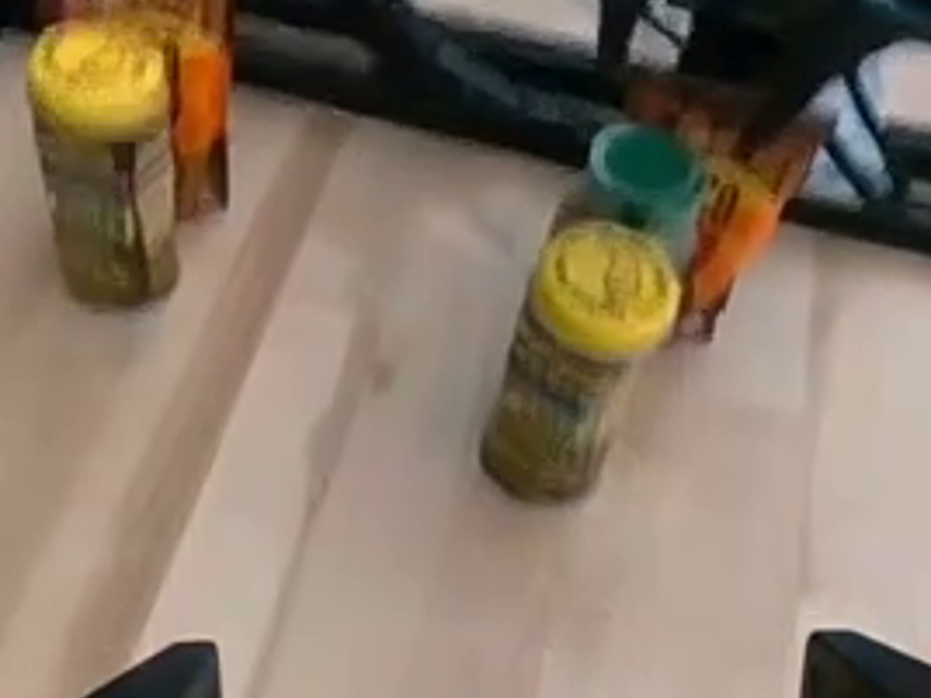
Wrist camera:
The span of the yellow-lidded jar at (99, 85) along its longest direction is 110 mm.
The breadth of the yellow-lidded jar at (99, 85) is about 47 mm.
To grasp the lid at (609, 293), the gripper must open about 48 mm.
